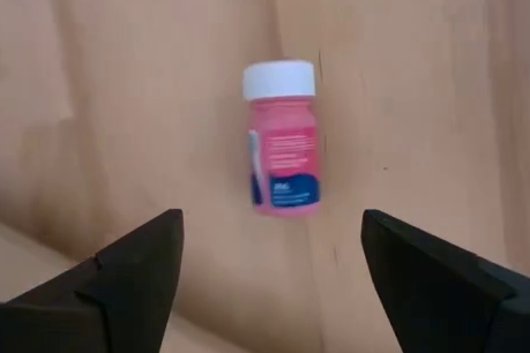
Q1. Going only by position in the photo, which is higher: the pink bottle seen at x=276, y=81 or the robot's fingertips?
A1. the pink bottle seen at x=276, y=81

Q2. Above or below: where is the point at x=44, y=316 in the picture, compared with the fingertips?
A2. below

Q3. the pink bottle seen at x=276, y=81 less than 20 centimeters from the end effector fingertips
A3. yes

